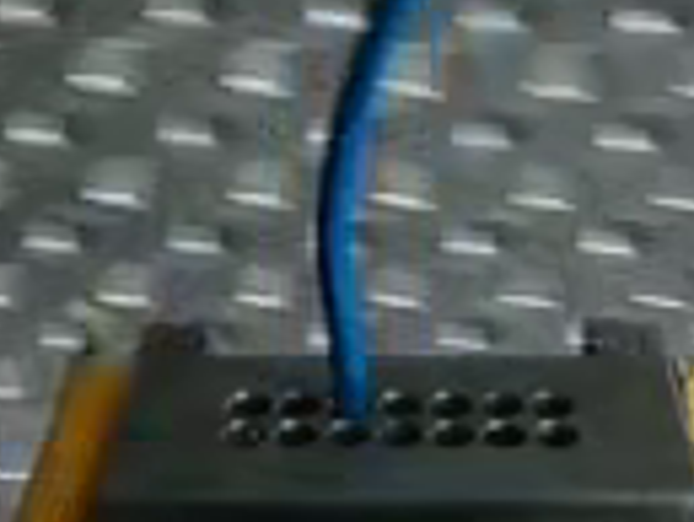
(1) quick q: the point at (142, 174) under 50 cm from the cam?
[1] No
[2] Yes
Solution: [2]
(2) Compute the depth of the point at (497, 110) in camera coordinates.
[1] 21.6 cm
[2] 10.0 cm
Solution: [1]
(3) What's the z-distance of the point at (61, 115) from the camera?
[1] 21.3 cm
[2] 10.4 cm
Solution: [1]
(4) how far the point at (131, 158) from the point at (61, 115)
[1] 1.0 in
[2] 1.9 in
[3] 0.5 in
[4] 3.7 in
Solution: [3]
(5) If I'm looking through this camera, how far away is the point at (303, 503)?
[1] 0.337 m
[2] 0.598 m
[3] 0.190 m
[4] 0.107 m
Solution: [4]
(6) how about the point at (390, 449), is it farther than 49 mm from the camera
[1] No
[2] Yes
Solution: [2]
